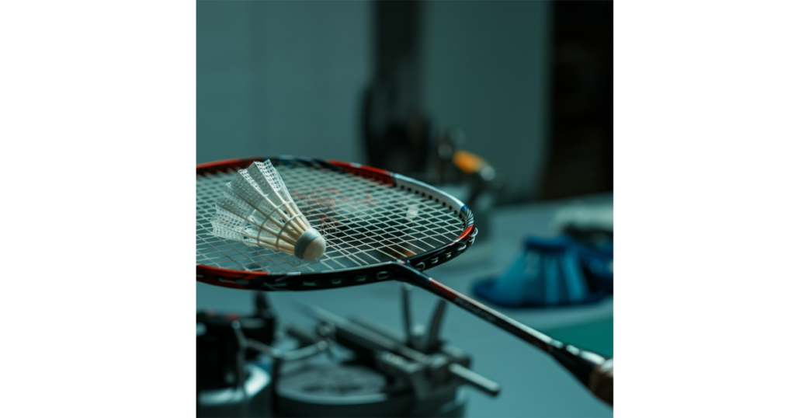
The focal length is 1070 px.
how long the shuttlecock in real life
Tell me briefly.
Approximately 8.6cm.
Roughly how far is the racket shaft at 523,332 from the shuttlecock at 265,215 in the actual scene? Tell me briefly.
Looks like 20.3cm.
